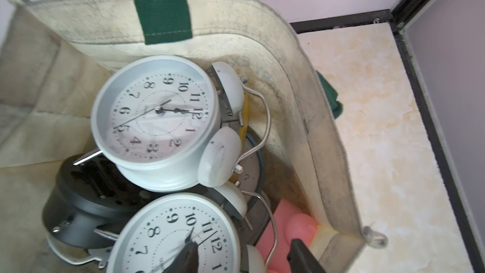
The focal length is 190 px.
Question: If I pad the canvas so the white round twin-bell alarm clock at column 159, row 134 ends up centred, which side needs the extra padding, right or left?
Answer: left

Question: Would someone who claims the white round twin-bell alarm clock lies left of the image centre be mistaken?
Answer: no

